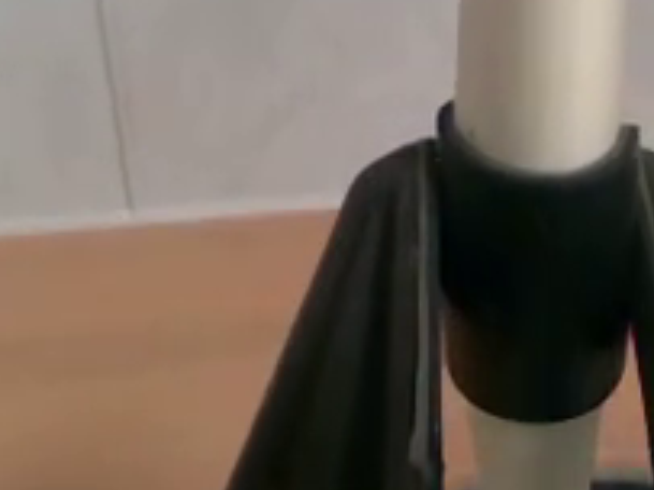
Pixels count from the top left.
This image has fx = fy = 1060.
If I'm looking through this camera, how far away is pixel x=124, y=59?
25.4 in

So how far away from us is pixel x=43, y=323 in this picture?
22.9 in

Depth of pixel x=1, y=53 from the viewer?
24.9 in

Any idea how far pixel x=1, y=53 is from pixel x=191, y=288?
7.0 in

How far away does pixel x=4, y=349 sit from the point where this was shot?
22.1 in

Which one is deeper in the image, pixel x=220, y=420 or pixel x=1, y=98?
pixel x=1, y=98

